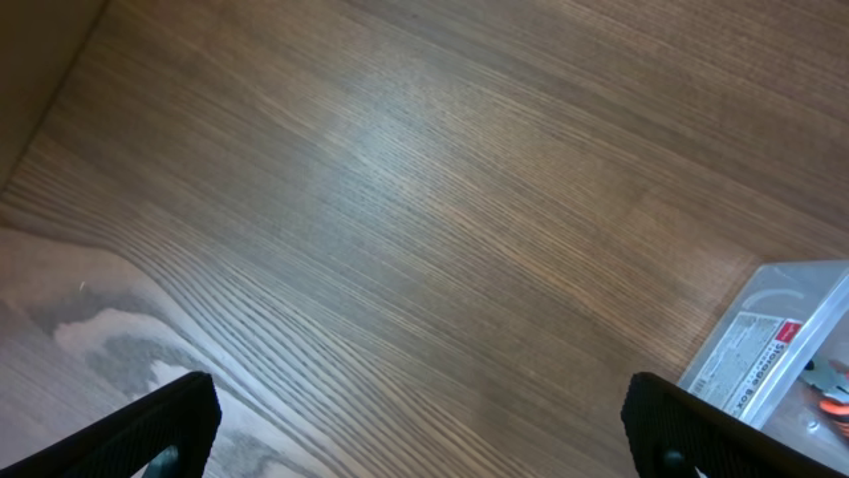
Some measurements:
The sideways correction needed to align the end effector with the orange-and-black pliers is 27.4cm to the right.
The range from the camera to the orange-and-black pliers is 29.5cm.
